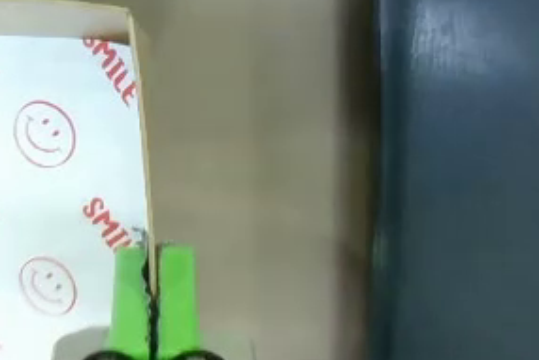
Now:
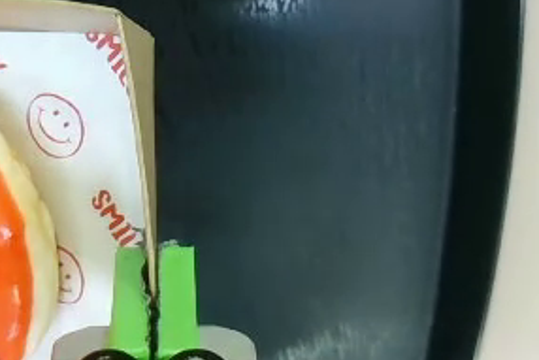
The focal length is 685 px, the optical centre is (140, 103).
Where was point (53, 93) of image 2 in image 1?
moved
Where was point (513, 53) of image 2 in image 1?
out of view
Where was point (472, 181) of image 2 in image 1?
out of view
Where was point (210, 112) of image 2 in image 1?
out of view
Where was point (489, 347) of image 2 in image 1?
out of view
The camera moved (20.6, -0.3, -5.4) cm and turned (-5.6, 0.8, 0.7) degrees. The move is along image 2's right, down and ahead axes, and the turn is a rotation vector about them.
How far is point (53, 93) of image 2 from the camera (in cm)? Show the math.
In image 1: it moved, so can't triangulate
Estimated depth ≈ 16.1 cm
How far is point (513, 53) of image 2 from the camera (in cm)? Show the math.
In image 1: out of view, so can't triangulate
Estimated depth ≈ 24.7 cm
